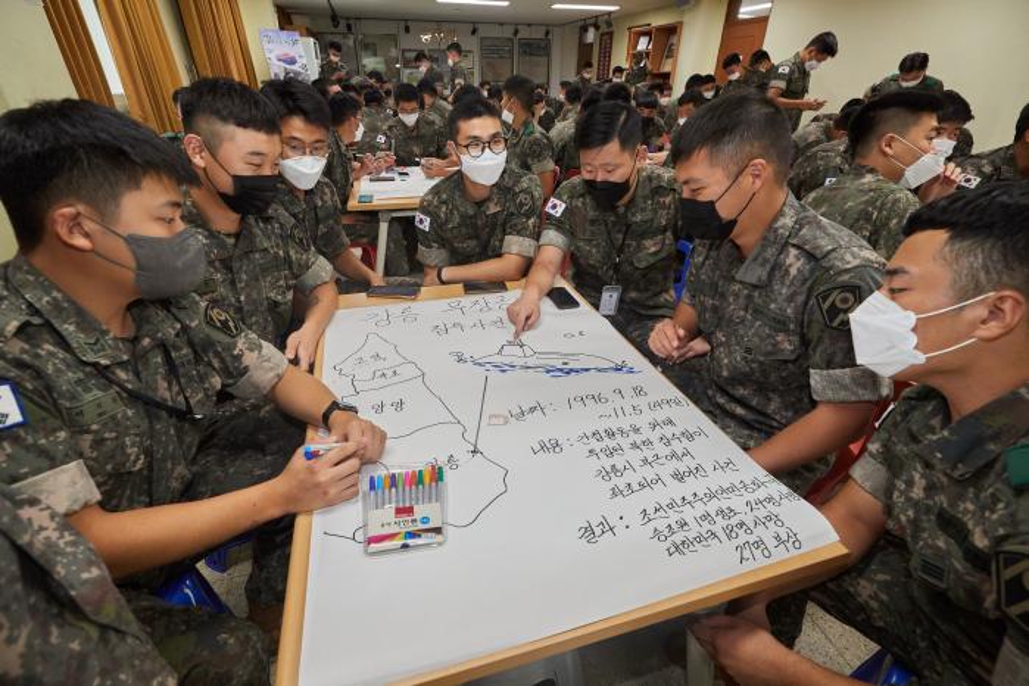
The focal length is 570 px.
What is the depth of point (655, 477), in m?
0.748
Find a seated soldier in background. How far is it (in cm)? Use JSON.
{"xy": [766, 298], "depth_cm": 97.8}
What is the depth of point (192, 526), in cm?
70.9
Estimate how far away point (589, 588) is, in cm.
62.8
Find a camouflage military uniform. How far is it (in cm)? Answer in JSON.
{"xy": [780, 326], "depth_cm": 96.5}
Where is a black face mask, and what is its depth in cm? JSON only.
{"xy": [708, 217], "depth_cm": 99.7}
